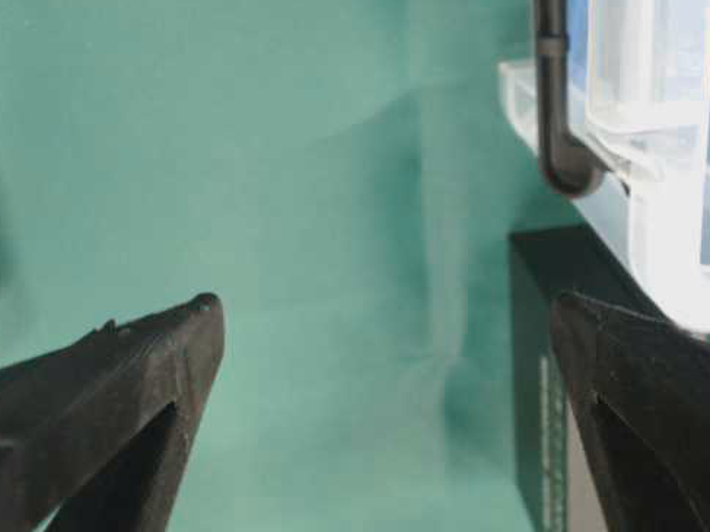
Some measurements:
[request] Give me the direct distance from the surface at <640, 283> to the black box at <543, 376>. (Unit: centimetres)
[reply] It's about 13.6 cm.
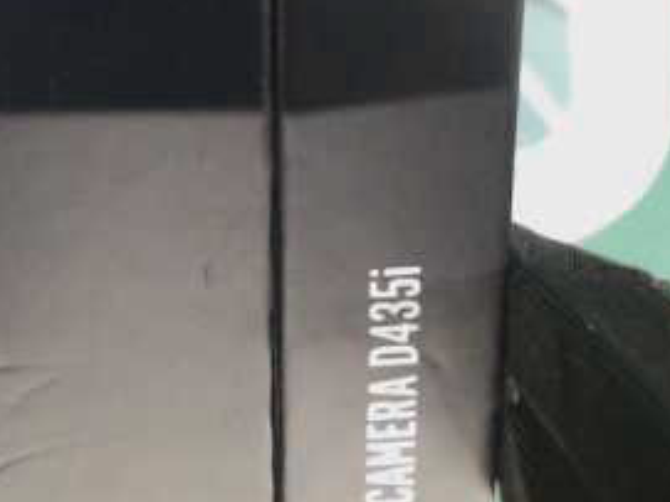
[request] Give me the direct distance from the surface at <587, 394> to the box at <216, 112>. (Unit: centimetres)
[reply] It's about 4.1 cm.
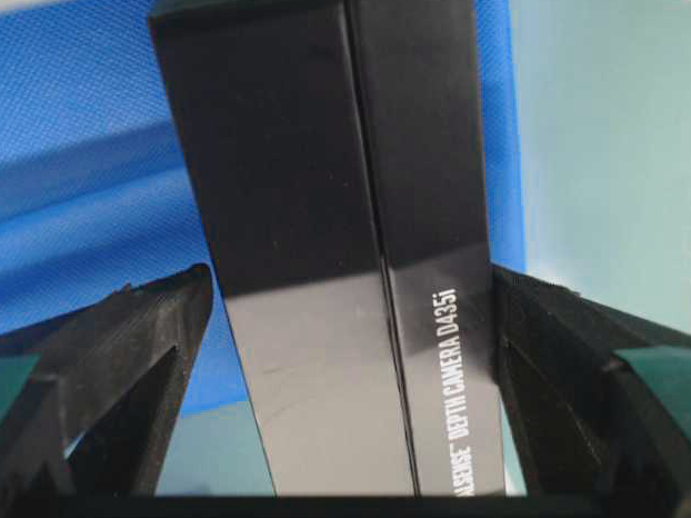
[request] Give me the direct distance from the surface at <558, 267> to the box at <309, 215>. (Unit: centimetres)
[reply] It's about 14.0 cm.
